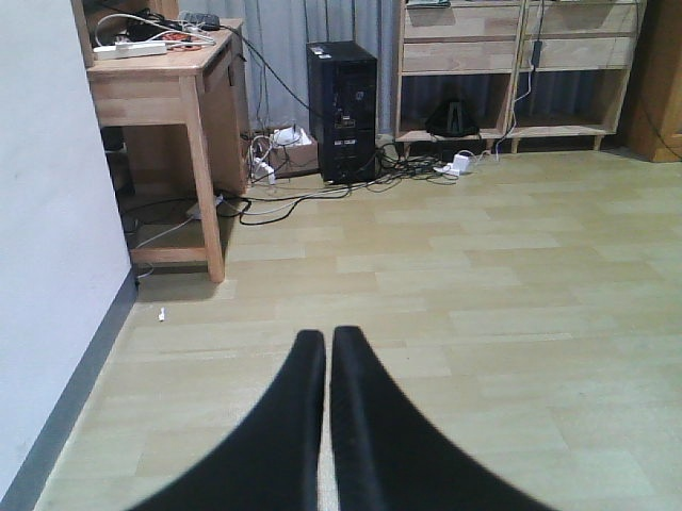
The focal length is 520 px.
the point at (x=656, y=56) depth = 264 cm.
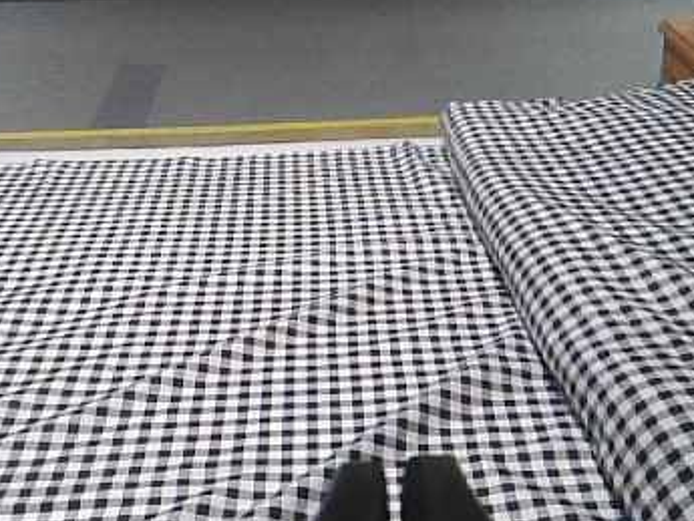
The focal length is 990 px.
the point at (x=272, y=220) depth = 128 cm.
